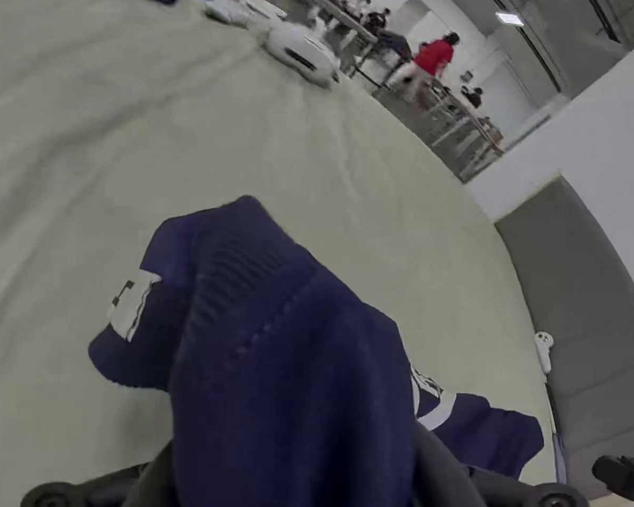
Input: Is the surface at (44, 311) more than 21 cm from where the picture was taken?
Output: No
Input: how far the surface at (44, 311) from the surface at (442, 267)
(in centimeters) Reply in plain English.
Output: 51.4 cm or so.
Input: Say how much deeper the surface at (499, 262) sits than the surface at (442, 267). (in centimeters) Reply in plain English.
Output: Approximately 36.3 cm.
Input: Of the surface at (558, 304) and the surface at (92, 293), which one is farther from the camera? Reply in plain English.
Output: The surface at (558, 304), by depth.
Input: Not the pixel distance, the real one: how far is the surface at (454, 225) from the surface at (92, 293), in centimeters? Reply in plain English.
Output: About 69.8 cm, straight-line.
